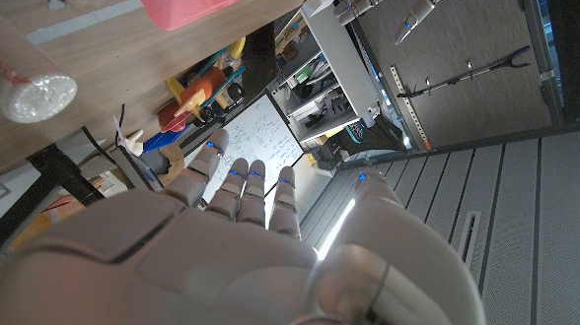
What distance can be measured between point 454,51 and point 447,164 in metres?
0.778

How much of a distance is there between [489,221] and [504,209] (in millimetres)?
105

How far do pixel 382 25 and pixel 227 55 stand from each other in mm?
1438

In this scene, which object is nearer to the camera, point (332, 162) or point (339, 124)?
point (339, 124)

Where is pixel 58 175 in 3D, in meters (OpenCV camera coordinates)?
(-0.436, 0.024, 0.425)

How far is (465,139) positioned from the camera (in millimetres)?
1760

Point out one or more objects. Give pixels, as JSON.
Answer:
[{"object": "cylinder", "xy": [31, 94]}]

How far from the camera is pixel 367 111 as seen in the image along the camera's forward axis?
1.835 metres

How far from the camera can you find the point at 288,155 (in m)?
2.173

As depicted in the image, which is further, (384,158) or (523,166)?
(384,158)

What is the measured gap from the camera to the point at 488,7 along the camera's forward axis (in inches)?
51.90

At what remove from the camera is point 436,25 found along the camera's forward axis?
4.899 feet

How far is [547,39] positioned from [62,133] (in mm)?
2195

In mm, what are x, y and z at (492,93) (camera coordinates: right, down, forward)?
(1420, -448, 1507)

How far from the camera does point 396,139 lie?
6.683 feet

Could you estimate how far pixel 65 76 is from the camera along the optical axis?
15.4cm

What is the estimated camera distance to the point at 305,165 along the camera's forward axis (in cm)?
243.0
